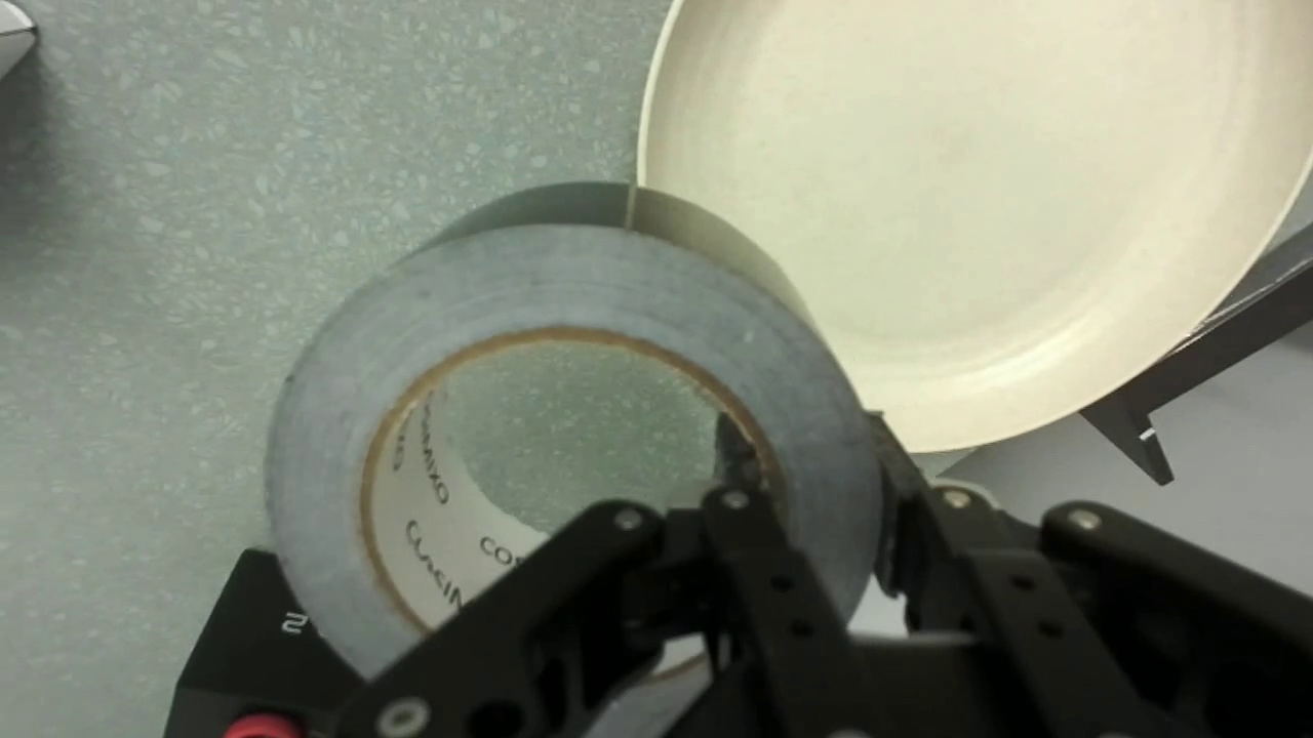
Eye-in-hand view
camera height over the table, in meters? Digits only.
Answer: 0.286
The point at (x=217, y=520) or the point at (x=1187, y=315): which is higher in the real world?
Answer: point at (x=1187, y=315)
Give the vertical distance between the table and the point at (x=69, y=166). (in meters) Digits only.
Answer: 0.000
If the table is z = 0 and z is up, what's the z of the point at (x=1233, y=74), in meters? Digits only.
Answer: 0.015
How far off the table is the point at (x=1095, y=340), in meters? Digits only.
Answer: 0.019
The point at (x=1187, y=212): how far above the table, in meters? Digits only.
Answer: 0.019
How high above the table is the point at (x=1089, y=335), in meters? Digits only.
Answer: 0.017
